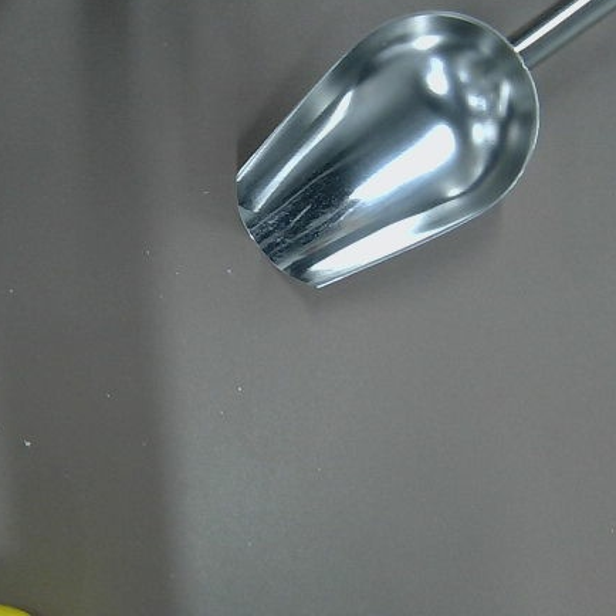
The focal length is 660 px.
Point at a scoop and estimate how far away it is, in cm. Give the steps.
Position in the image: (398, 148)
Endpoints: (414, 14), (534, 147)
Span in pixels = √((534 - 414)² + (147 - 14)²) = 179 px
Actual span ≈ 8.0 cm
Distance from the camera = focal length × actual span / span in pixels = 660 × 8.0 / 179 = 29.5 cm
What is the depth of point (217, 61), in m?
0.33
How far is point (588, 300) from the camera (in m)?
0.34
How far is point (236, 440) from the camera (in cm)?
35.2
